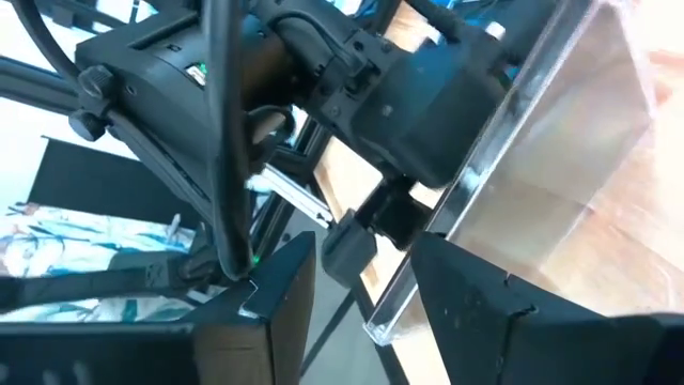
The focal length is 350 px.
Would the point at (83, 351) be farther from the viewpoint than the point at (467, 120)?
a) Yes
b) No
b
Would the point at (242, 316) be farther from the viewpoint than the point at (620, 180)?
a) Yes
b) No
b
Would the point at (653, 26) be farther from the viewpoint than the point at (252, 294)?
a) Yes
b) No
a
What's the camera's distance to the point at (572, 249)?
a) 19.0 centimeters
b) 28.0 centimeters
a
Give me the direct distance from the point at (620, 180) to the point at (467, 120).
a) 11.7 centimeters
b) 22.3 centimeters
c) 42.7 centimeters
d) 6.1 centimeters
a
